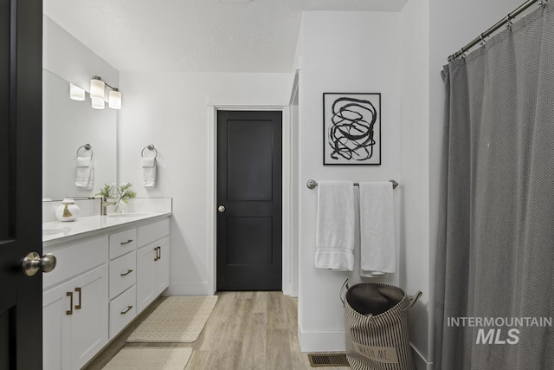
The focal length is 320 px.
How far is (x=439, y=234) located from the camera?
67.3 inches

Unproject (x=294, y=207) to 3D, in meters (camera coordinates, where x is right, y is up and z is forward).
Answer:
(0.18, -0.23, 3.30)

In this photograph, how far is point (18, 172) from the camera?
853mm

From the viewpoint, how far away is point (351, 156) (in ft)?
7.29

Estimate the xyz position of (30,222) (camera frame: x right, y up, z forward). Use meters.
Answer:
(-0.69, -0.10, 0.91)

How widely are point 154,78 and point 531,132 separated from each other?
323 cm

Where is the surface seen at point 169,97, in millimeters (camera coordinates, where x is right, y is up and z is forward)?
(-1120, 908, 3365)

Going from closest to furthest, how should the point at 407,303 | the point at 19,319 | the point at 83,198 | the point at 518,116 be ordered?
the point at 19,319 → the point at 518,116 → the point at 407,303 → the point at 83,198

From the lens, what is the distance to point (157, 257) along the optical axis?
2.97m

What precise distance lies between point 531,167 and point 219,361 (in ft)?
6.45

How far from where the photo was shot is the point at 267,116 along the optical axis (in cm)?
347

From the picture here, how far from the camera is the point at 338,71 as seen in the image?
223 centimetres

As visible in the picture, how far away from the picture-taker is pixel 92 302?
6.21 feet

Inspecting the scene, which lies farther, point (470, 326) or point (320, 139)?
point (320, 139)

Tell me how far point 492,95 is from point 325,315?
1.63 metres

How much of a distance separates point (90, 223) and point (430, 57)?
2379 millimetres

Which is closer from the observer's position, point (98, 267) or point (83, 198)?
point (98, 267)

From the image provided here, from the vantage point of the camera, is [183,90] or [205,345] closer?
[205,345]

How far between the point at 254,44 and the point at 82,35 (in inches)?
53.7

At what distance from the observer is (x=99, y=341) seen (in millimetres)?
1973

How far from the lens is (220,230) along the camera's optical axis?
3.46m

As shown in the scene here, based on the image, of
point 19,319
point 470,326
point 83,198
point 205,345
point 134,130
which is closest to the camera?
point 19,319

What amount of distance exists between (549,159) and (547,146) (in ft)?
0.15
